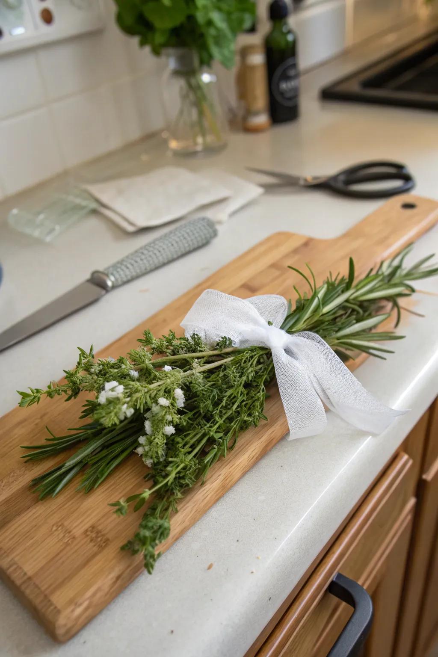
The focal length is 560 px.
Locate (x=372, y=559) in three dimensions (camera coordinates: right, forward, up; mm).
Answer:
(173, 630, -260)

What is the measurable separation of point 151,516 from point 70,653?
99mm

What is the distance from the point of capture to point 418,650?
1041mm

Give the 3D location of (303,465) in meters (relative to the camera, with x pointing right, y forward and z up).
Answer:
(0.07, 0.48, -0.12)

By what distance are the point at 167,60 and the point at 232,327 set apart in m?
0.79

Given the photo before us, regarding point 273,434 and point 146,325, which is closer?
point 273,434

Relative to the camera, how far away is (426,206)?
0.78 metres

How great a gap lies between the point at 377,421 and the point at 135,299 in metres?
0.35

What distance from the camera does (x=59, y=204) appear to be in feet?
3.03

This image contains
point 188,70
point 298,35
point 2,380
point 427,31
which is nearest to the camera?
point 2,380

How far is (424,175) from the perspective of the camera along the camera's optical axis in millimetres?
911

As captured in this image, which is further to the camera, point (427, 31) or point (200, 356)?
point (427, 31)

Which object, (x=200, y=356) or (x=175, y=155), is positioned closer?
(x=200, y=356)

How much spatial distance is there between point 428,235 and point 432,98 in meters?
0.54

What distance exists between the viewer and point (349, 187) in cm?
91

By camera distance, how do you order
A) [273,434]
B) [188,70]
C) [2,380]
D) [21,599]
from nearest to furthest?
[21,599], [273,434], [2,380], [188,70]

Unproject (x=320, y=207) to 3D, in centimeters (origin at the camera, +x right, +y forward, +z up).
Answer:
(16, 87, 19)

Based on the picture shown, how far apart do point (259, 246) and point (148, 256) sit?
15 centimetres

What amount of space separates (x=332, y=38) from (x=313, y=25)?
0.37ft

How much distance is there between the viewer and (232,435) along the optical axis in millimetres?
475

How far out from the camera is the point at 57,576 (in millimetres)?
386

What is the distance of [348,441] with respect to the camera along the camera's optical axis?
495 millimetres

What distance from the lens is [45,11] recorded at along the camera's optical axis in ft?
3.05
